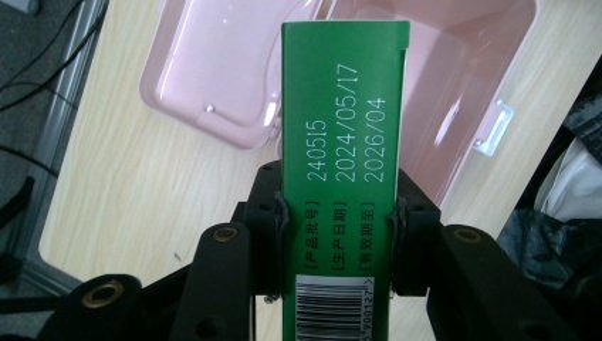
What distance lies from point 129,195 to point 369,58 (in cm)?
47.0

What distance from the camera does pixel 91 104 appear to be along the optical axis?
444 mm

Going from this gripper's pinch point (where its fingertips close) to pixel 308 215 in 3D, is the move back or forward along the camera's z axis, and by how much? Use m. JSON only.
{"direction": "back", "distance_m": 0.033}

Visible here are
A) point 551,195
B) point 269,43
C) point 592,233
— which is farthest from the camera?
point 551,195

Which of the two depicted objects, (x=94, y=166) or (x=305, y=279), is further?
(x=94, y=166)

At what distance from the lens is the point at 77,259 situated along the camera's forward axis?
480mm

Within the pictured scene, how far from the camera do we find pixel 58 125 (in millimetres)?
1153

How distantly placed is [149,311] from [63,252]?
0.549 m

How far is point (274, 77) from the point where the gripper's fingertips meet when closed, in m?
0.212

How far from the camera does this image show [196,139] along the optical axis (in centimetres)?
42.7

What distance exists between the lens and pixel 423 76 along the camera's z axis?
14.80 inches

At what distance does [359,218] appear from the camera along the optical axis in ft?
0.262

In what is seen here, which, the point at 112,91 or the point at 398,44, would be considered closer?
the point at 398,44

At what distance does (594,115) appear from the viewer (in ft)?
1.311

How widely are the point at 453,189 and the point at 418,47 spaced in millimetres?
182

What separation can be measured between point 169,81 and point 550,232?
20.17 inches

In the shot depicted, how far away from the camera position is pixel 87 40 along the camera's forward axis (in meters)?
1.096

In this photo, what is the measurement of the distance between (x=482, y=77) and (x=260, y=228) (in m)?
0.346

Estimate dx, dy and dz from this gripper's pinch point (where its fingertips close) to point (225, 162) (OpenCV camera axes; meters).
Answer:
(-0.114, -0.019, 0.312)

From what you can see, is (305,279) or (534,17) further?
(534,17)

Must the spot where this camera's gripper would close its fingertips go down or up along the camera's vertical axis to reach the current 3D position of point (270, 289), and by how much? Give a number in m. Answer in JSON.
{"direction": "down", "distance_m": 0.024}

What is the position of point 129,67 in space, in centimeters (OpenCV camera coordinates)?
(-23.9, -14.5, 42.9)

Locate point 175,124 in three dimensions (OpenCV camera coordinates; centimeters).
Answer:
(-17.5, -6.5, 42.9)

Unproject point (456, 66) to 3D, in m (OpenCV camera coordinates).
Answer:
(0.188, -0.126, 0.370)

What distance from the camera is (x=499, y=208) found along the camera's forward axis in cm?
38.2

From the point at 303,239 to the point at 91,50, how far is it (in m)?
1.343

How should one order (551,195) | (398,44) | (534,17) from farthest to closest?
(551,195) > (534,17) > (398,44)
